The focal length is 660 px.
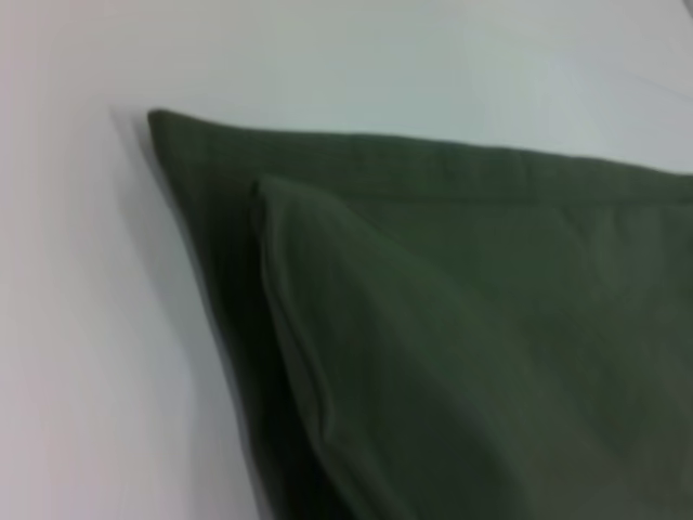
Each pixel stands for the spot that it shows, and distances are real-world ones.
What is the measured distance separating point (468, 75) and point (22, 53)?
27.7 cm

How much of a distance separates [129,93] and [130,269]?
0.249 feet

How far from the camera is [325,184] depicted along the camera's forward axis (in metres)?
0.30

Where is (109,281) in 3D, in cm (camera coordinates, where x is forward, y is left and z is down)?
(21.9, 7.6, 0.6)

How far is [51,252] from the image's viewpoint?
21.2 cm

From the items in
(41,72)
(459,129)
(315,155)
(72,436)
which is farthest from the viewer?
(459,129)

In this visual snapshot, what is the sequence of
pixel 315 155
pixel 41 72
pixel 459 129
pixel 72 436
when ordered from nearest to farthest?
1. pixel 72 436
2. pixel 41 72
3. pixel 315 155
4. pixel 459 129

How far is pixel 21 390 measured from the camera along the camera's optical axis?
0.620 feet

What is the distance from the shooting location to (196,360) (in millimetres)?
226

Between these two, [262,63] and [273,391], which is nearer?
[273,391]

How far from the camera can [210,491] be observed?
0.21 metres

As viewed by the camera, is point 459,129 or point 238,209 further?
point 459,129

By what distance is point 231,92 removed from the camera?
0.957 ft

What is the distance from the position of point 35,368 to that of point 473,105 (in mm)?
309

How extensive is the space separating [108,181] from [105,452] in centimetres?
9.5

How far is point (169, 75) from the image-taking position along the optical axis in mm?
275

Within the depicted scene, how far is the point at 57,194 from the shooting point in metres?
0.22

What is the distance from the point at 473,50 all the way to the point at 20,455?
0.38 meters

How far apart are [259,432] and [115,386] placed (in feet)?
0.17

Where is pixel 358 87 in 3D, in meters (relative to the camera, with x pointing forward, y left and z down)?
(0.350, -0.010, -0.093)

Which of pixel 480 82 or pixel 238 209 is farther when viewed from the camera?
pixel 480 82

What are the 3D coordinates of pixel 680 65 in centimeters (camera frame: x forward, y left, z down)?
(73.0, -37.4, -21.7)

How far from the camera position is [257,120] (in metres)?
0.29
